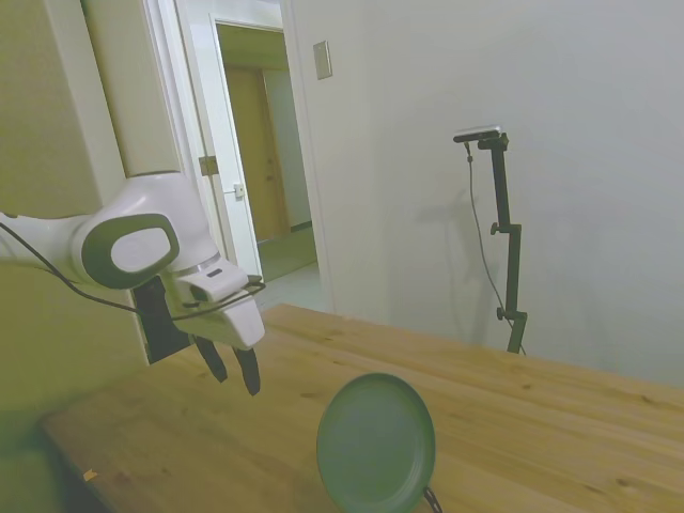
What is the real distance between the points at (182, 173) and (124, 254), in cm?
13.7
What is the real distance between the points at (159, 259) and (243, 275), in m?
0.109
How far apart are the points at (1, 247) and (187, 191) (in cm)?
21.6
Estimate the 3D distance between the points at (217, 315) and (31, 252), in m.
0.236
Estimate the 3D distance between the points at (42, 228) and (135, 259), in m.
0.145
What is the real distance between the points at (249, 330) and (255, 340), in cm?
1.9
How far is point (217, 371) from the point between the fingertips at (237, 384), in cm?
4.4
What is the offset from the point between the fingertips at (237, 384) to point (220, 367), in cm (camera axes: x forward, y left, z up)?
2.1, 3.3, 2.2
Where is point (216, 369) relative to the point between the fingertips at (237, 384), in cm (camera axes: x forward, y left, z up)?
1.5, 3.9, 2.0
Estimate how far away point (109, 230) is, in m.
0.473
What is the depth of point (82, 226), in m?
0.492
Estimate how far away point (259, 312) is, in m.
0.576
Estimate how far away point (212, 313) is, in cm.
59.4
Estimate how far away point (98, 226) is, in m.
0.474
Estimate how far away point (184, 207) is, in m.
0.547
